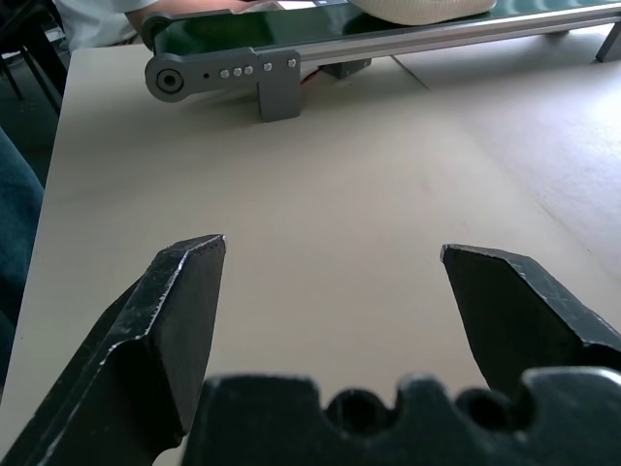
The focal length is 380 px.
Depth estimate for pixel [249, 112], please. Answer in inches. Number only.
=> 14.8
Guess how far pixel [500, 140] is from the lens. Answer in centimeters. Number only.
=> 35.3
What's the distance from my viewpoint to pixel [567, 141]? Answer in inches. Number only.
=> 13.8
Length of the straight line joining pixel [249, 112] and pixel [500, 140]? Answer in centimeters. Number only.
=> 23.8
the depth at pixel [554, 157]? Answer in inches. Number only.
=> 13.2
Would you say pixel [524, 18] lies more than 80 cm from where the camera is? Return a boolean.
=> false
